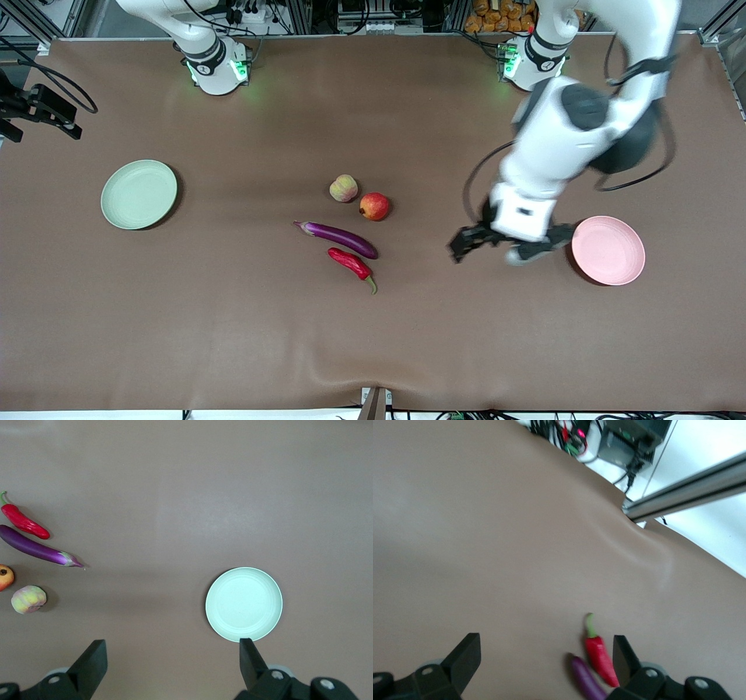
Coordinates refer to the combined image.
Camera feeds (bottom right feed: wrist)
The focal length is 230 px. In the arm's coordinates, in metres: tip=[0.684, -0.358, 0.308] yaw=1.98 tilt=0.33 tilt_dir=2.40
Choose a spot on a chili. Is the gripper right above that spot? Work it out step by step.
Chili: pixel (601, 661)
Spot straight below the gripper: (511, 600)
Gap right in the image ≈ 0.184 m
Gap up in the image ≈ -0.136 m
Image right, in the arm's axes = (cos(yaw), sin(yaw)) = (cos(1.98), sin(1.98)) = (-0.398, 0.917)
Image up, in the arm's axes = (-sin(yaw), cos(yaw)) = (-0.917, -0.398)
Move = gap right · image right + gap up · image up = 0.184 · (-0.398, 0.917) + (-0.136) · (-0.917, -0.398) = (0.051, 0.223) m
Target = tip + move = (0.684, -0.358) + (0.051, 0.223) = (0.735, -0.135) m
Length of the move = √(0.051² + 0.223²) = 0.229 m
Lined up (within 0.02 m)? 0.229 ≥ 0.02, so no
